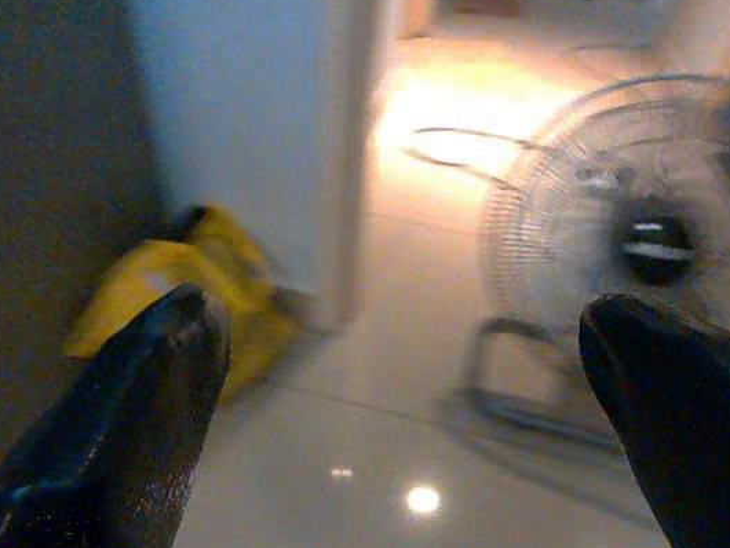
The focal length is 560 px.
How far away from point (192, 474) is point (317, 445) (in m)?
0.78

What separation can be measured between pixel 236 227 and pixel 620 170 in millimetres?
567

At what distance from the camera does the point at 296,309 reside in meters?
0.98

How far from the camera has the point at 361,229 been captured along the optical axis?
925 millimetres

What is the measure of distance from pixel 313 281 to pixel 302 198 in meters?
0.16

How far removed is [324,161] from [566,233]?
0.35 metres

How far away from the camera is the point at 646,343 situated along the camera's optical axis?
84 millimetres

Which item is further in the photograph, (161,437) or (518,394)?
(518,394)

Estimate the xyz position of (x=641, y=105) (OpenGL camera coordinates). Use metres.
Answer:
(0.333, 0.203, -0.664)

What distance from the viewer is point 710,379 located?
0.07 meters

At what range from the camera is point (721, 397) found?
70 millimetres

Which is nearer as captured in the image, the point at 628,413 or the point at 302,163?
the point at 628,413

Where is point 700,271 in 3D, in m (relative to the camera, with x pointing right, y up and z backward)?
(0.412, 0.003, -0.683)

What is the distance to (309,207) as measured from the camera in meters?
0.85

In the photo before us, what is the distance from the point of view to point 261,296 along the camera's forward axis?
866 mm

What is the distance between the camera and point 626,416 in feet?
0.30

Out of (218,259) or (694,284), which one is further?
(218,259)

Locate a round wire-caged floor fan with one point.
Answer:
(641, 252)
